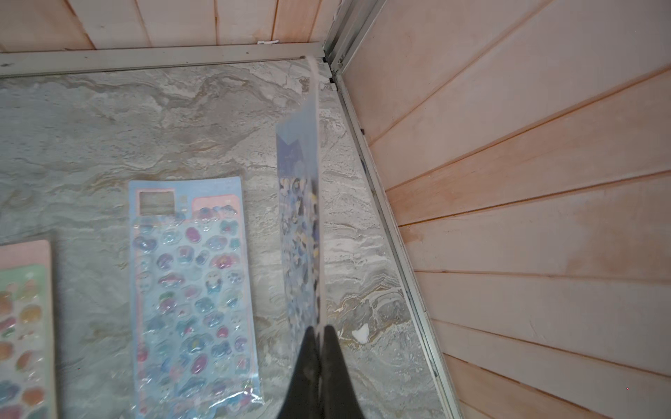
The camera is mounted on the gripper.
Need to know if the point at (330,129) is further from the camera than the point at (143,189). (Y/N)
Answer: Y
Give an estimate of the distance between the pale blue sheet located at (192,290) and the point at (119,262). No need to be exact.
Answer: ~6 centimeters
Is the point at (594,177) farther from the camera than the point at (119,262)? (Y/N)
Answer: N
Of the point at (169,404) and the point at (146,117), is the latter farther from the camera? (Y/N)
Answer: Y
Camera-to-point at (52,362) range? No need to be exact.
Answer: ~17 centimeters
